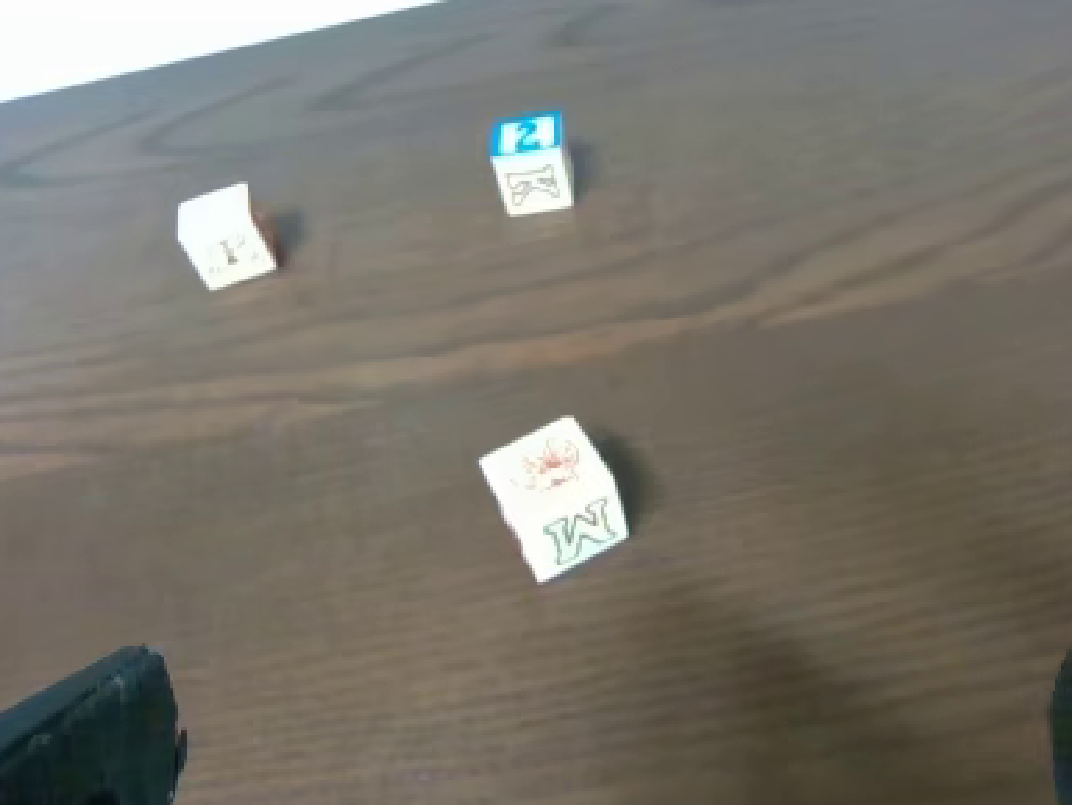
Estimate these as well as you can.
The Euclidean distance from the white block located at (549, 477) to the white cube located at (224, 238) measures 20.7 centimeters.
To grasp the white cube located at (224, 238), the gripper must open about 3.2 centimeters.
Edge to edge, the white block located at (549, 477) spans 3.2 centimeters.
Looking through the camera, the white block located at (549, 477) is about 25.5 centimeters away.
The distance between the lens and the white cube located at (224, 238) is 37.6 centimeters.
